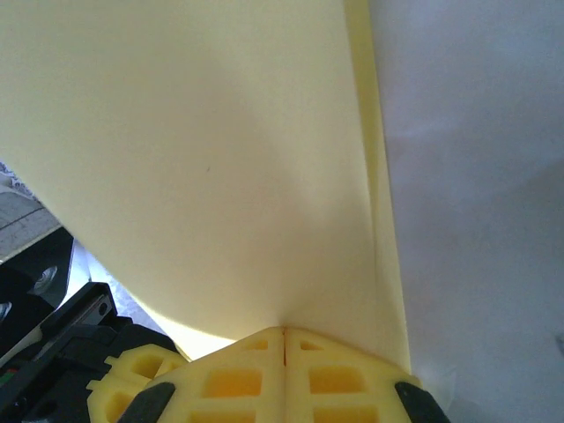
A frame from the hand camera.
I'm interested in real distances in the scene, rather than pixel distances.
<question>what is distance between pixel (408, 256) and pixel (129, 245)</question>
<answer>About 7.8 centimetres.</answer>
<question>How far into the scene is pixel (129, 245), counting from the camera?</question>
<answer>Depth: 10.1 centimetres.</answer>
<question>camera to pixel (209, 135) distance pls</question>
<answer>I'd estimate 8.0 centimetres.</answer>
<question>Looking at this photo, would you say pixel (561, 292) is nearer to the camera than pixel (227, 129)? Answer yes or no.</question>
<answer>Yes</answer>
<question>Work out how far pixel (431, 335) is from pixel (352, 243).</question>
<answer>I'd say 2.4 centimetres.</answer>
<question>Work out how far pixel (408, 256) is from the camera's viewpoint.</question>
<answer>About 6.3 centimetres from the camera.</answer>
